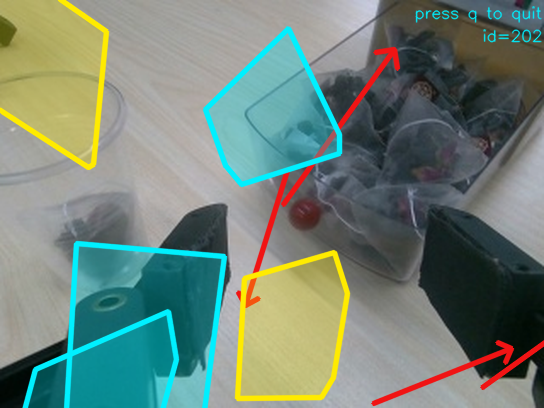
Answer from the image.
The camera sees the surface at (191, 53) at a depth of 14.7 inches.
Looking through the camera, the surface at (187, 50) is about 14.8 inches away.
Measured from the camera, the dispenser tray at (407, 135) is 7.5 inches away.
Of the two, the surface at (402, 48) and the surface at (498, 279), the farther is the surface at (402, 48).
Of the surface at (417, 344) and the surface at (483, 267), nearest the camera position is the surface at (483, 267).
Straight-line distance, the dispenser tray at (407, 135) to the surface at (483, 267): 5.1 inches.
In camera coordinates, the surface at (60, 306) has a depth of 7.7 inches.
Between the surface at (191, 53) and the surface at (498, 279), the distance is 14.5 inches.
